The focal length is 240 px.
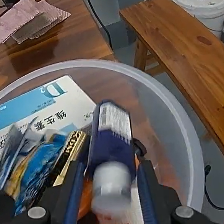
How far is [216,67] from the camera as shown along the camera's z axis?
2.019 feet

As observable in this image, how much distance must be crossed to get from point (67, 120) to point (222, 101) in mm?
483

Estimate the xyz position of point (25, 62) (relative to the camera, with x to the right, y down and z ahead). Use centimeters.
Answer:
(-12.1, -6.9, 31.0)

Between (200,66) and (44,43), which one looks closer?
(44,43)

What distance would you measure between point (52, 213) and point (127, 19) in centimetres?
85.4

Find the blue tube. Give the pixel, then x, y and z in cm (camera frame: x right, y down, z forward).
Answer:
[111,148], at (0.0, 1.9, 12.3)

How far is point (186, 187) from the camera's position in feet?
0.458

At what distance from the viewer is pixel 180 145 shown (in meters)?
0.159

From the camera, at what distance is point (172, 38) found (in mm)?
720

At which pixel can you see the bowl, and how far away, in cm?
(186, 122), 16.2 cm

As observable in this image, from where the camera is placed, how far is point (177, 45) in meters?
0.698

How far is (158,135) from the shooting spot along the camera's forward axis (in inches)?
7.58

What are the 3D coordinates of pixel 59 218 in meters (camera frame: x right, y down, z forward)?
(-0.019, 0.039, 0.078)

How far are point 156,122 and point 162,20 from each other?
2.293 feet

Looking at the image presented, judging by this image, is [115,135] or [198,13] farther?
[198,13]

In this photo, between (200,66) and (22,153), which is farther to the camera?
(200,66)

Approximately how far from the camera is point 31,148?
0.443 ft

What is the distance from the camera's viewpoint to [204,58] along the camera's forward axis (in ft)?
2.112

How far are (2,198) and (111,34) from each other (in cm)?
128.7
